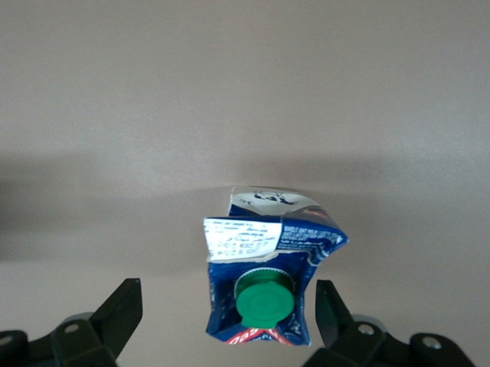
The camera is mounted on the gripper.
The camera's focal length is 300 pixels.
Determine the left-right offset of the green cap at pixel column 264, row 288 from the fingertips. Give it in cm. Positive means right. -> 1.9
